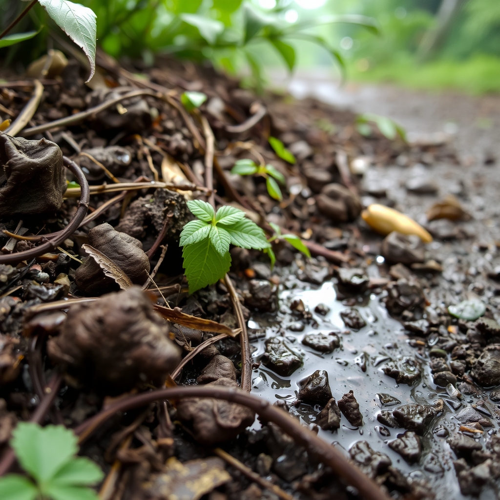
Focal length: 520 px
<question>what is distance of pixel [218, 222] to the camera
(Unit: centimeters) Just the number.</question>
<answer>24.9</answer>
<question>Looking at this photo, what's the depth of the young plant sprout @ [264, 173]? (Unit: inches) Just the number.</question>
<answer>13.2</answer>
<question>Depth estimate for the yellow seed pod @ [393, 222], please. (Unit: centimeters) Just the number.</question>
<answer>34.5</answer>
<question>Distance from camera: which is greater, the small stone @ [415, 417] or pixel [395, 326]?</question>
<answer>pixel [395, 326]</answer>
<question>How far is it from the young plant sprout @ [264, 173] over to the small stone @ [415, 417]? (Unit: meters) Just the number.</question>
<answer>0.175</answer>
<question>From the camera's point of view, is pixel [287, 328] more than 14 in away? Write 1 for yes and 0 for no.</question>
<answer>0</answer>
